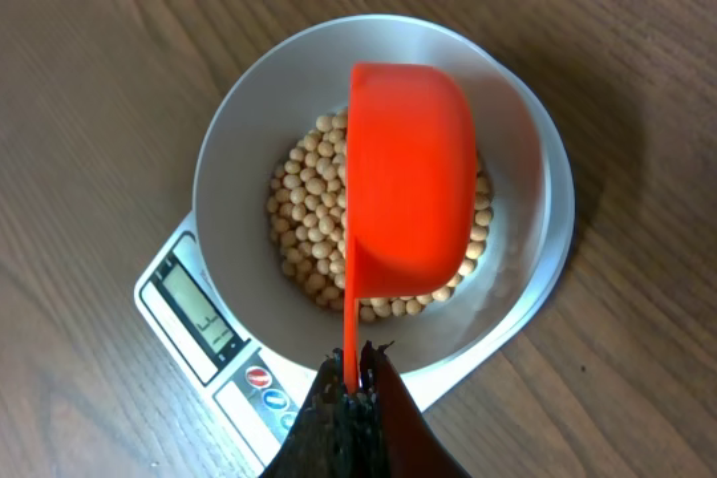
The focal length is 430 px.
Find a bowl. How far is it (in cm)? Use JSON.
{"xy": [290, 88], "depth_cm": 15.8}
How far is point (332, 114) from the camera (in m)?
0.172
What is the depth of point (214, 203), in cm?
15.9
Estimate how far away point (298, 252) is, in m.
0.175
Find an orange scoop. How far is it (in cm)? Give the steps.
Location: (410, 126)
Edges: (347, 227), (468, 232)
Size in the image = sqrt((468 - 347)**2 + (232 - 227)**2) = 121 px
Physical size ~ 2.8 cm
Depth = focal length * physical size / size in the image = 430 * 2.8 / 121 = 10.0 cm
